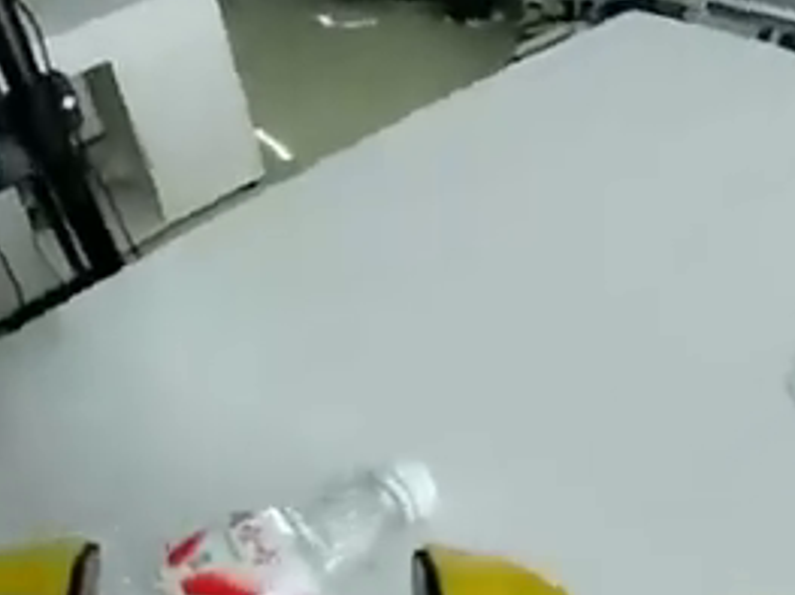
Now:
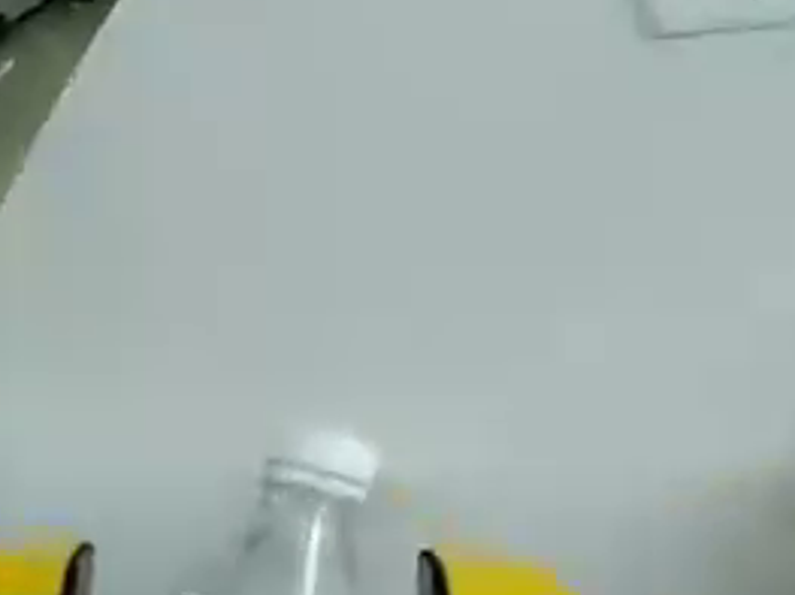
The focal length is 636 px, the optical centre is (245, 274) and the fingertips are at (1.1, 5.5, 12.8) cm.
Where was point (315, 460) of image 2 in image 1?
[404, 478]
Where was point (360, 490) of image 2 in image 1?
[413, 515]
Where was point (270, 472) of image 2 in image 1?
[375, 471]
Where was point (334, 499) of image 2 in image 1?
[397, 509]
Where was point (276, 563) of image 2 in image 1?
[338, 516]
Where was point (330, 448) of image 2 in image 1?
[416, 478]
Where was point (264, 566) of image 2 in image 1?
[330, 513]
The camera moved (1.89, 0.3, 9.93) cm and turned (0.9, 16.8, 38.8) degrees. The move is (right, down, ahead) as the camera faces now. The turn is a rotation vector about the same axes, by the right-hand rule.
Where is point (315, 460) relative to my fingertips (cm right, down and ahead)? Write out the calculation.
In image 1: (404, 478)
Lens distortion: small
With the camera's turn undone = (404, 478) rotated by (-0.9, -16.8, -38.8) degrees = (318, 398)
Parallax in y = 398 − 460 = -62 px
Pixels from centre = 398 − 274 = 124 px
Depth = (focal length × move down − pixels from centre × move ahead) / parallax = (636 × 0.3 − 124 × 9.93) / (-62) = (190.8 − 1231.32) / (-62) = -1040.52 / (-62) = 16.8 cm
Right of the camera ≈ 1.9 cm
Down from the camera ≈ 5.1 cm
From the fingertips = (right, down, depth) − fingertips = (1.9, 5.1, 16.8) − (1.1, 5.5, 12.8) = (0.8, -0.4, 4.0) cm
Between the fingers? no
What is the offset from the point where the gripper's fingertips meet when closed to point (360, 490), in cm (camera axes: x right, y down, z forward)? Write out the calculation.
In image 1: (413, 515)
Lens distortion: significant, but it mostly cancels in the depth
With the camera's turn undone = (413, 515) rotated by (-0.9, -16.8, -38.8) degrees = (346, 419)
Parallax in y = 419 − 490 = -71 px
Pixels from centre = 419 − 274 = 145 px
Depth = (focal length × move down − pixels from centre × move ahead) / parallax = (636 × 0.3 − 145 × 9.93) / (-71) = (190.8 − 1439.85) / (-71) = -1249.05 / (-71) = 17.6 cm
Right of the camera ≈ 3.4 cm
Down from the camera ≈ 6.3 cm
From the fingertips = (right, down, depth) − fingertips = (3.4, 6.3, 17.6) − (1.1, 5.5, 12.8) = (2.3, 0.8, 4.8) cm
Between the fingers? no
